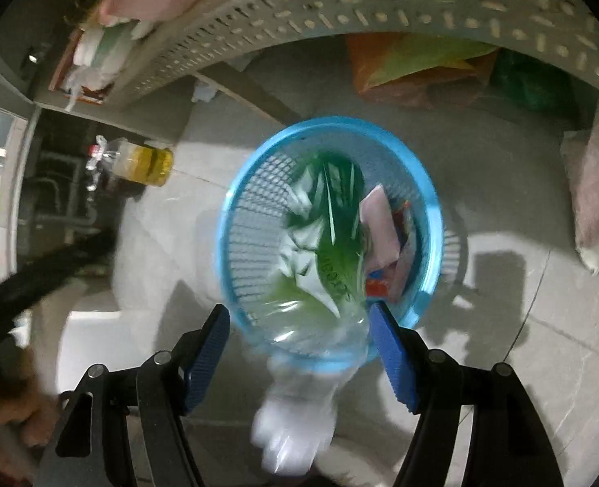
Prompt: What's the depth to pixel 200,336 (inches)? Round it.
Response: Somewhere near 3 inches.

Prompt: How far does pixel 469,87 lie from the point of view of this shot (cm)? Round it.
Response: I'd estimate 26 centimeters.

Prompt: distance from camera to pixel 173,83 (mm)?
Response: Its depth is about 676 millimeters.

